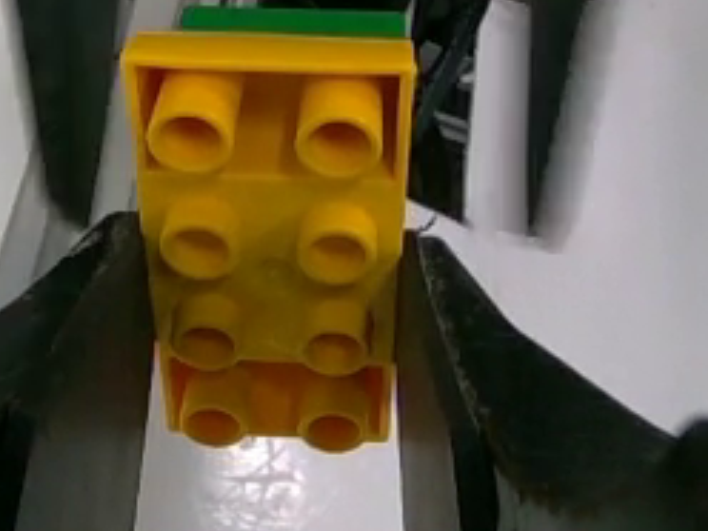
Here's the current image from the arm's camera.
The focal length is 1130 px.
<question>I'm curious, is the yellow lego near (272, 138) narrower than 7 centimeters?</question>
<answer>yes</answer>
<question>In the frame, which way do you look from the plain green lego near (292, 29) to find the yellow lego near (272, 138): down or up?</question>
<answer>down</answer>
